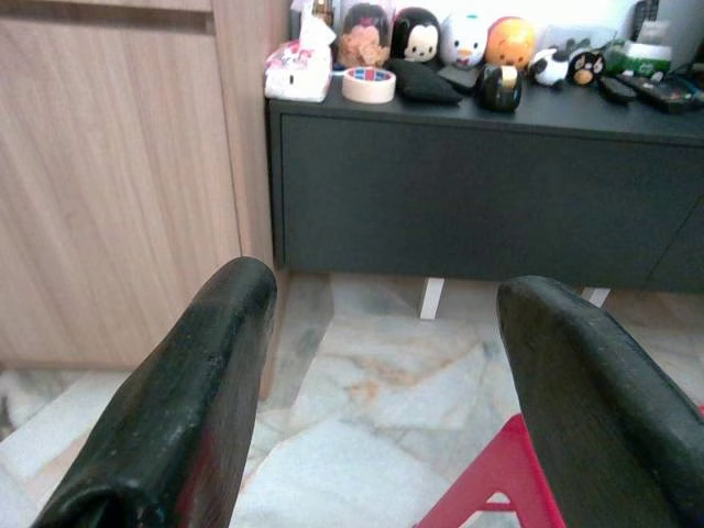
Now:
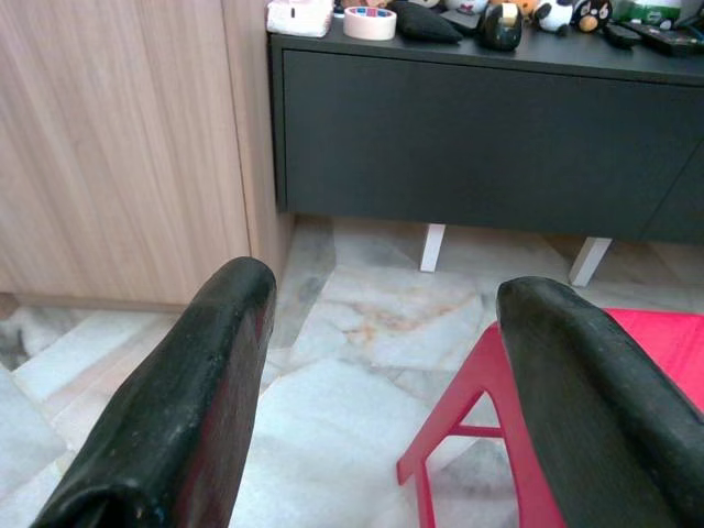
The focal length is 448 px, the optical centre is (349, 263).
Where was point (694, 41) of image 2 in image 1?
[688, 96]
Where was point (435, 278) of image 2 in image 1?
[435, 327]
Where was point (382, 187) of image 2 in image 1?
[382, 244]
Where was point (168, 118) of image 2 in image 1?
[165, 192]
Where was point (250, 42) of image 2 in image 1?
[248, 108]
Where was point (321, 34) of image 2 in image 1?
[320, 99]
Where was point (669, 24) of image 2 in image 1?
[660, 76]
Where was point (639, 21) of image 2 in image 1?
[631, 73]
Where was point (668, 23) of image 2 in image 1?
[659, 75]
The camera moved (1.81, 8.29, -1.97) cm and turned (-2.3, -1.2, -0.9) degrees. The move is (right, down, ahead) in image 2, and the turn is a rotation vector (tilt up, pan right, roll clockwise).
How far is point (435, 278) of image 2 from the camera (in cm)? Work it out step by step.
Same point in image 1: (435, 327)
Lens distortion: small
Without the rotation = (435, 327) rotated by (2.3, 1.2, 0.9) degrees = (443, 310)
Disparity in y = 310 − 278 = 32 px
Pixels from centre = 310 − 263 = 47 px
Depth = (focal length × move down − pixels from centre × move ahead) / disparity = (448 × 8.29 − 47 × (-1.97)) / 32 = (3713.92 − (-92.59)) / 32 = 3806.51 / 32 = 119.0 cm
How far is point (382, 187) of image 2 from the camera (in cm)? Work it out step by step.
Same point in image 1: (382, 244)
Lens distortion: small
Without the rotation = (382, 244) rotated by (2.3, 1.2, 0.9) degrees = (392, 226)
Disparity in y = 226 − 187 = 39 px
Pixels from centre = 226 − 263 = -37 px
Depth = (focal length × move down − pixels from centre × move ahead) / disparity = (448 × 8.29 − (-37) × (-1.97)) / 39 = (3713.92 − 72.89) / 39 = 3641.03 / 39 = 93.4 cm
